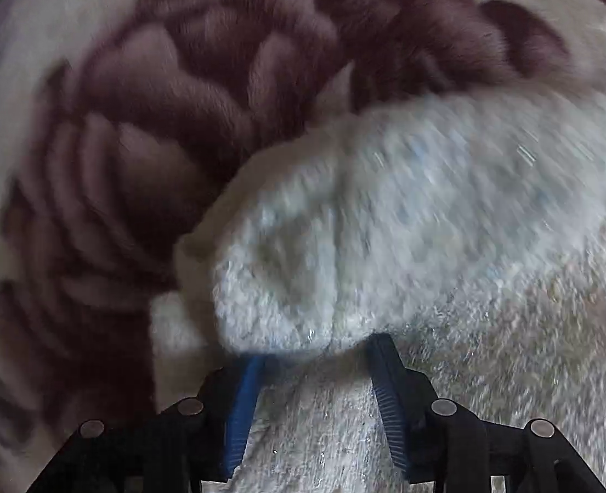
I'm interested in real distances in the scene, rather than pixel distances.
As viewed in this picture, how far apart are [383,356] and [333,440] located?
0.035 m

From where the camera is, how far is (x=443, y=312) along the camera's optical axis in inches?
4.08

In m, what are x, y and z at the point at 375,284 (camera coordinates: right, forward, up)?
(0.021, 0.097, -0.011)

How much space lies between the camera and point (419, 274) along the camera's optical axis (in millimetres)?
97

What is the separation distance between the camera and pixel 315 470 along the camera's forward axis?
0.314 feet

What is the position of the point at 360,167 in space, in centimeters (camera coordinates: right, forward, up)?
(1.6, 9.2, 2.2)

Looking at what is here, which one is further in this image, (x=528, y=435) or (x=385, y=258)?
(x=385, y=258)

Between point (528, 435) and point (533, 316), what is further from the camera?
point (533, 316)

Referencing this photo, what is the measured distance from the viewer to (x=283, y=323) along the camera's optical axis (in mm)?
99

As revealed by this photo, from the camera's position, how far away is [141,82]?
0.142m

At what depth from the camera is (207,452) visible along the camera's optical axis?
63 mm

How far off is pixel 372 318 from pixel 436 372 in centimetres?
3.0

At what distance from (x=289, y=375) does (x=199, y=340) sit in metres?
0.032

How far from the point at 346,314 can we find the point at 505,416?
0.070 m

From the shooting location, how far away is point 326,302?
0.096 m

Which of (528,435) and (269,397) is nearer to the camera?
(528,435)

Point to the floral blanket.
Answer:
(209, 65)

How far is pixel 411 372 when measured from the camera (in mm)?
86
